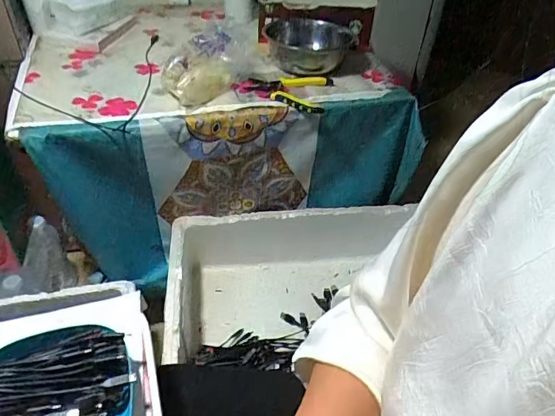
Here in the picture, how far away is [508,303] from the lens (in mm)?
241

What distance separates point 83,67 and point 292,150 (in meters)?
0.430

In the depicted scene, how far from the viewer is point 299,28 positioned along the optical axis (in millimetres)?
984

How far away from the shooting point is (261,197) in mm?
955

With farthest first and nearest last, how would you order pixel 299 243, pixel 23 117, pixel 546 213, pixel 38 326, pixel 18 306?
pixel 299 243, pixel 18 306, pixel 23 117, pixel 38 326, pixel 546 213

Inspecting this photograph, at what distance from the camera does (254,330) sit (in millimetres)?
895

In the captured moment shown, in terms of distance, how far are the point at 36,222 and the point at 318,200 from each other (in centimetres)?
62.5

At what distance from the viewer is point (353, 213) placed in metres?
0.968

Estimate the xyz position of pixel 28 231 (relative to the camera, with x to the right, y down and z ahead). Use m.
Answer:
(-0.527, 0.050, 0.944)

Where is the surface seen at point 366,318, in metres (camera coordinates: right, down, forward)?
(0.076, 0.094, 0.379)

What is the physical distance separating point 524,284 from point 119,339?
1.135 feet

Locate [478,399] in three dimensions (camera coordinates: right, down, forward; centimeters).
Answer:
(11.1, 10.5, 24.6)

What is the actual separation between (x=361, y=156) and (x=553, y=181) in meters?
0.756

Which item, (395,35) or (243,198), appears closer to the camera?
(243,198)

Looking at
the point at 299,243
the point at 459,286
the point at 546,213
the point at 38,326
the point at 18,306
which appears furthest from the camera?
the point at 299,243

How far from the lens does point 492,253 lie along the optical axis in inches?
10.00

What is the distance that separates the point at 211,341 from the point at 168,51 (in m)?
0.597

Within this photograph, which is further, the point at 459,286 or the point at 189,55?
the point at 189,55

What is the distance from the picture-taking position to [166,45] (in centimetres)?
93.8

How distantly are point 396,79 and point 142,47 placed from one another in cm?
54.7

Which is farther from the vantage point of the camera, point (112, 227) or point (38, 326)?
point (112, 227)

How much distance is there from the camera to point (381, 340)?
366 mm

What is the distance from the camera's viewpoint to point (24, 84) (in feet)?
2.586
